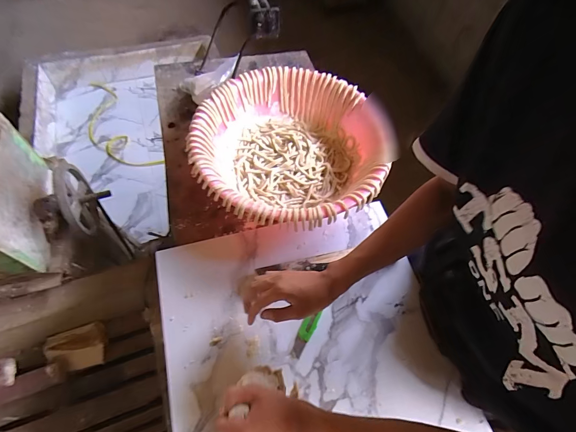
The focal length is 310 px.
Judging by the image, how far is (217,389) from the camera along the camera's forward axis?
515 mm

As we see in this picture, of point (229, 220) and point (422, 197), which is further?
point (229, 220)

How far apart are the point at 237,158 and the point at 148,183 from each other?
1.159m

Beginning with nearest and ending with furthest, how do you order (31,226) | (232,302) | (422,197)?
1. (422,197)
2. (232,302)
3. (31,226)

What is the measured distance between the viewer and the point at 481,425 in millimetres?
513

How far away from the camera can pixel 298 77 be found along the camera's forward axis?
0.773m

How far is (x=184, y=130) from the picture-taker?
81.3 cm

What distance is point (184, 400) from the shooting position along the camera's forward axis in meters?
0.508

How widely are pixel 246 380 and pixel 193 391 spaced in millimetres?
121

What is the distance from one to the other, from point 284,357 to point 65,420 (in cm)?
68.1

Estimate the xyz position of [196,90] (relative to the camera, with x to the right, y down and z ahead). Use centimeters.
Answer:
(-24.6, -33.7, 84.0)

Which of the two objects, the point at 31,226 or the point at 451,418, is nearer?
the point at 451,418

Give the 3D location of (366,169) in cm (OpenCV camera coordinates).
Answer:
(17.9, -10.6, 70.8)

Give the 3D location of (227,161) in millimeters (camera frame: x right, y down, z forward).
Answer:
(-147, -132, 751)

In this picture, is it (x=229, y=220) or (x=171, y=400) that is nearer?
(x=171, y=400)

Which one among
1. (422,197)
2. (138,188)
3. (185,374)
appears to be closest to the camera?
(422,197)

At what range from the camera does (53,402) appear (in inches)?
32.18

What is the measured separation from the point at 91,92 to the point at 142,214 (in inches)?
41.67

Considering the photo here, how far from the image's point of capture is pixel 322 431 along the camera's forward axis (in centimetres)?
39.6

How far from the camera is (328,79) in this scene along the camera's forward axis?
76.0 cm

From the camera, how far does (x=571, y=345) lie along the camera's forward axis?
23.4 centimetres

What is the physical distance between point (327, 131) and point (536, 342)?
63.2 centimetres

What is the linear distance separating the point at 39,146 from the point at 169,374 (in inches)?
66.28
